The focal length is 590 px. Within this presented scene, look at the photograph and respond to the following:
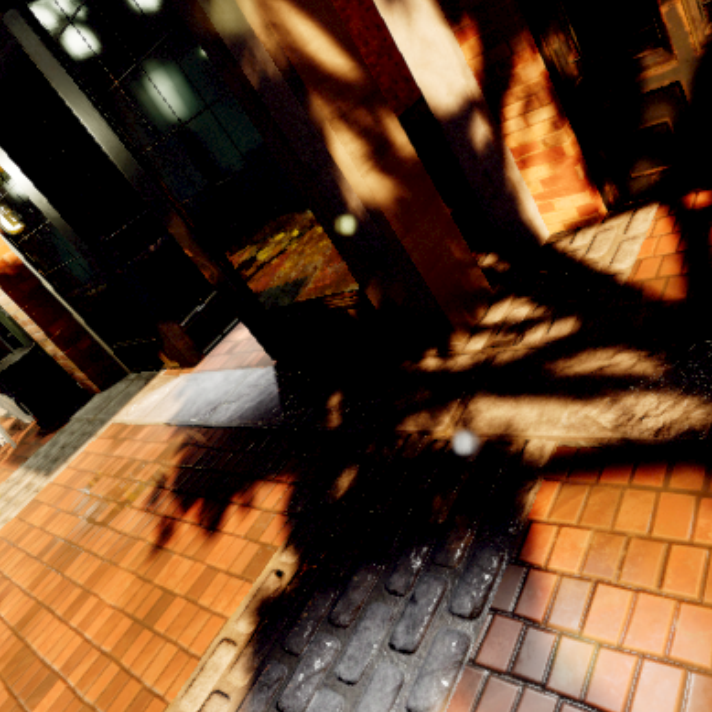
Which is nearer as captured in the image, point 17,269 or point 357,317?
point 357,317

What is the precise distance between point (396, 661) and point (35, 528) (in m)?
4.13

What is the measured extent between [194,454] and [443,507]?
2500mm

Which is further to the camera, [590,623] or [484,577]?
[484,577]

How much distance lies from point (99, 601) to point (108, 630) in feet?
1.14

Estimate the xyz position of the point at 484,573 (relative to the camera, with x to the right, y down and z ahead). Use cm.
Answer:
(49, 80, 221)

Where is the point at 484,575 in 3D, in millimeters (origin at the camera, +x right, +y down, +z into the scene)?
(484, 806, 2204)

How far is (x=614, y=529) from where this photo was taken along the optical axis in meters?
2.06

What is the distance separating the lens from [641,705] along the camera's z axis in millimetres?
1620

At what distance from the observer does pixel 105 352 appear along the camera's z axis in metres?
7.30

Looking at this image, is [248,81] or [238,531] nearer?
[248,81]

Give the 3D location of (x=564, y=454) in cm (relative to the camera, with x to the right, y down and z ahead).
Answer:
(89, 41, 245)

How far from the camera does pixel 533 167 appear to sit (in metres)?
3.73

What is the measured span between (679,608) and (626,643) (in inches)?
7.5

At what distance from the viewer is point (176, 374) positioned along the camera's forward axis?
6.40 meters

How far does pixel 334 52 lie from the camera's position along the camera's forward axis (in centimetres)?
299

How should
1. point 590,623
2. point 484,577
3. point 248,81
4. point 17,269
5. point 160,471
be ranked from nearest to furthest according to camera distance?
1. point 590,623
2. point 484,577
3. point 248,81
4. point 160,471
5. point 17,269

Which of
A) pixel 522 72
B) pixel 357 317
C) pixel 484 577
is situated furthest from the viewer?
pixel 357 317

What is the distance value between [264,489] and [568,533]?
1962 millimetres

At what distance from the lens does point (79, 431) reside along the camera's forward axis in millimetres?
6627

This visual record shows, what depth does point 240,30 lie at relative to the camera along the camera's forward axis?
2.92 meters

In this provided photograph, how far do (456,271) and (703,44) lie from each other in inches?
70.6

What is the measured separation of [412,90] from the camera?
476 inches
